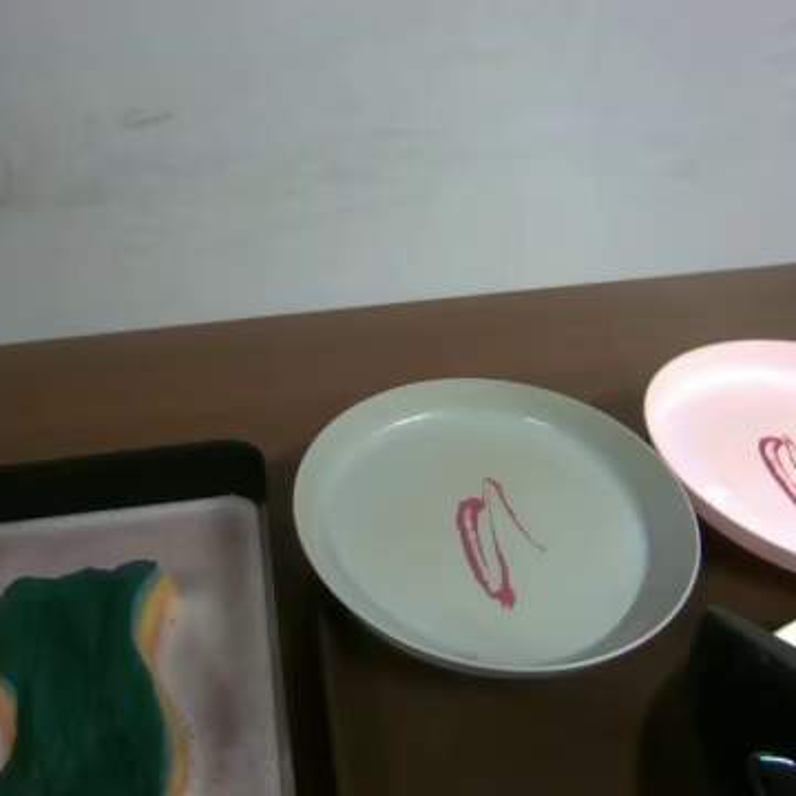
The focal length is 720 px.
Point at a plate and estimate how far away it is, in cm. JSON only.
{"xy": [500, 533], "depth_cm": 34.9}
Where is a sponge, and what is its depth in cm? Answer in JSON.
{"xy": [93, 732], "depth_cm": 24.4}
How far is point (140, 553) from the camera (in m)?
0.353
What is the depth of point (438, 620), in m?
0.310
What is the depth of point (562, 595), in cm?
31.8
